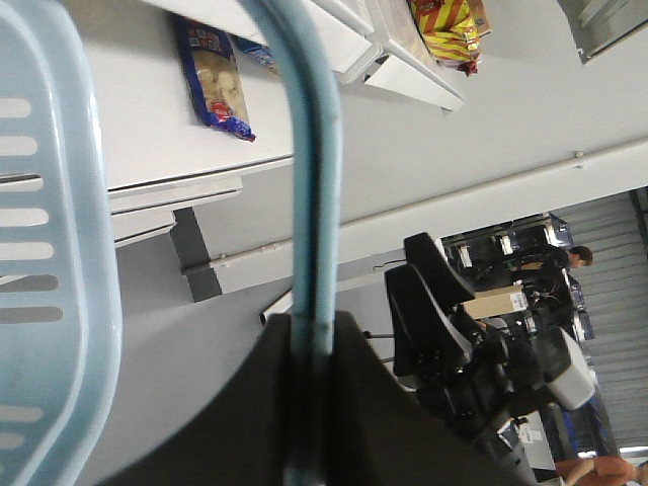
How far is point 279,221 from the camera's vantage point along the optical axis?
4.842ft

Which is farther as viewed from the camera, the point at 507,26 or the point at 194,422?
the point at 507,26

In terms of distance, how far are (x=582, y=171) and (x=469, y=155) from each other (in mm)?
262

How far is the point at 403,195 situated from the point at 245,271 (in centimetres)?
54.4

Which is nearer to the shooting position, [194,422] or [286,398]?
[194,422]

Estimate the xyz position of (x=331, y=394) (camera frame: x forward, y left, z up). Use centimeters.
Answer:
(10.1, -0.3, -3.5)

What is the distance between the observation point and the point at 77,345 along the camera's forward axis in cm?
25.2

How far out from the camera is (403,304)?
363mm

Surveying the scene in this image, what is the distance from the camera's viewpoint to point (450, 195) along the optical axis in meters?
1.315

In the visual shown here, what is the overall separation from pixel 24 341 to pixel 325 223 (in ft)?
0.715

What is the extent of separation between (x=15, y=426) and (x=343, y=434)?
0.691ft

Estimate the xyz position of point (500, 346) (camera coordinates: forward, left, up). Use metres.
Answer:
(0.383, -0.140, -0.096)

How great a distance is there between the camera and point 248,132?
29.67 inches

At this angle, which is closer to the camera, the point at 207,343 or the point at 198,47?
the point at 198,47

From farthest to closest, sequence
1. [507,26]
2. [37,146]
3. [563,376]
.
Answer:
[507,26] > [563,376] > [37,146]

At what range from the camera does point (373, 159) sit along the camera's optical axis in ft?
4.436

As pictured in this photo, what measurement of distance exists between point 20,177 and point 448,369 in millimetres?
291

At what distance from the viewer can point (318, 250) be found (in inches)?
4.04

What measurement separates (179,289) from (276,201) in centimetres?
44.0

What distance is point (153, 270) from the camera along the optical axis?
1.508m

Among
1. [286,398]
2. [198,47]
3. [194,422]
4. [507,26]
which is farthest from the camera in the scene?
[507,26]

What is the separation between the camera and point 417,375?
0.359 meters

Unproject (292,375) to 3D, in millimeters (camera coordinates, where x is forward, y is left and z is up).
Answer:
(98, 5, -30)
